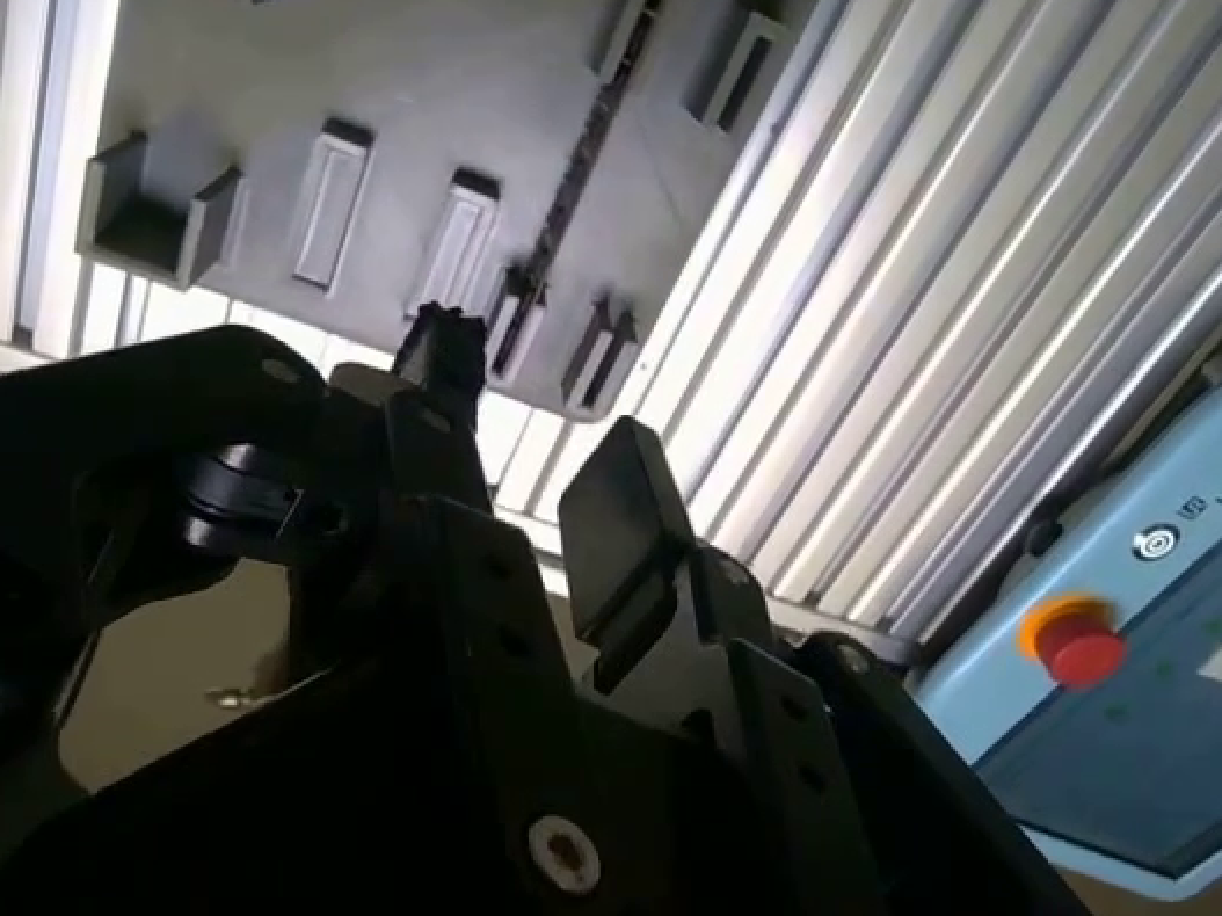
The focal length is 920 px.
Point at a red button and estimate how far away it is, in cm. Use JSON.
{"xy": [1079, 650], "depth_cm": 35.3}
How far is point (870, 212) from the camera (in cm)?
32.9
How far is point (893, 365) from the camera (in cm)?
35.9
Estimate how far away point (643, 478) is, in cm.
13.3
